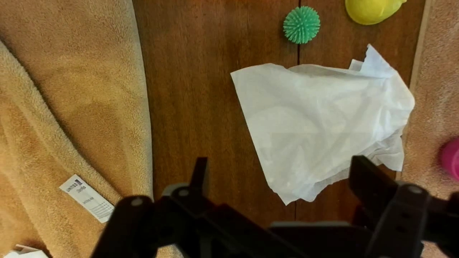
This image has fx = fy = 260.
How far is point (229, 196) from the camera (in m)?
0.379
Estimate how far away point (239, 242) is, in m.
0.081
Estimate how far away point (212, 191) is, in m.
0.377
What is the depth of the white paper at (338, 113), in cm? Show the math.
True size ≈ 19.4 cm
Endpoints: (253, 142), (409, 91)
Apparent size = √((409 - 253)² + (142 - 91)²) = 164 px
Distance from the camera = focal length × true size / apparent size = 260 × 19.4 / 164 = 30.8 cm
